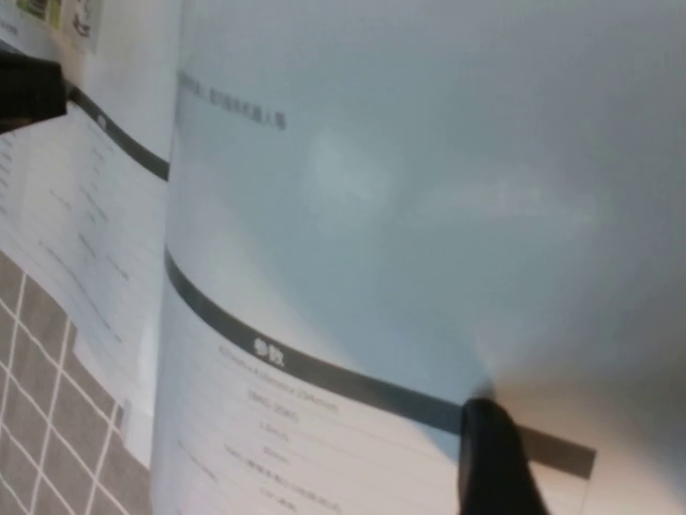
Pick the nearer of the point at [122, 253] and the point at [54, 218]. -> the point at [122, 253]
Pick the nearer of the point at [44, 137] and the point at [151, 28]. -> the point at [151, 28]
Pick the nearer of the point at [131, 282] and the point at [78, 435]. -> the point at [131, 282]
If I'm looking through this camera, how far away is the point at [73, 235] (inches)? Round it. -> 13 inches
